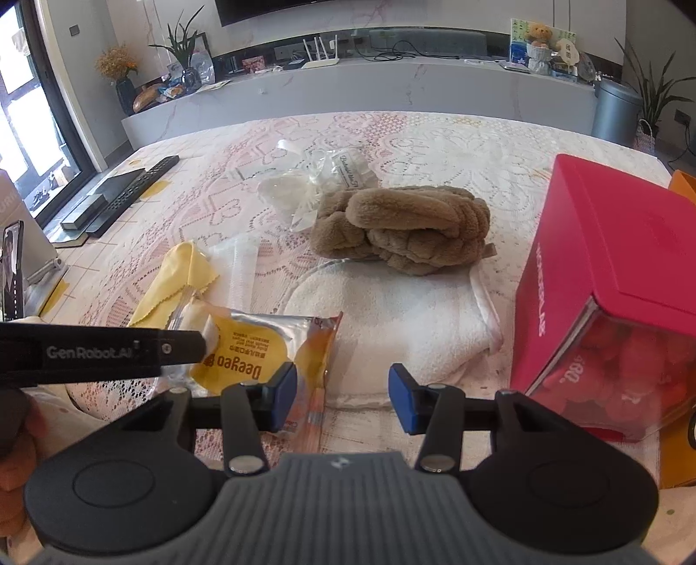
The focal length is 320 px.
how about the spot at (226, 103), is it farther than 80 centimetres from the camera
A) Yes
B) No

A) Yes

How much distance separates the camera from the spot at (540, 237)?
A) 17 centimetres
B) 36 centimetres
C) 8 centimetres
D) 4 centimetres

A) 17 centimetres

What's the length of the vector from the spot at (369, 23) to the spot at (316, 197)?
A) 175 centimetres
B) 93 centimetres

A) 175 centimetres

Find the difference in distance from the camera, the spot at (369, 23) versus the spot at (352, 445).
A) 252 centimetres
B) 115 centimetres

B) 115 centimetres

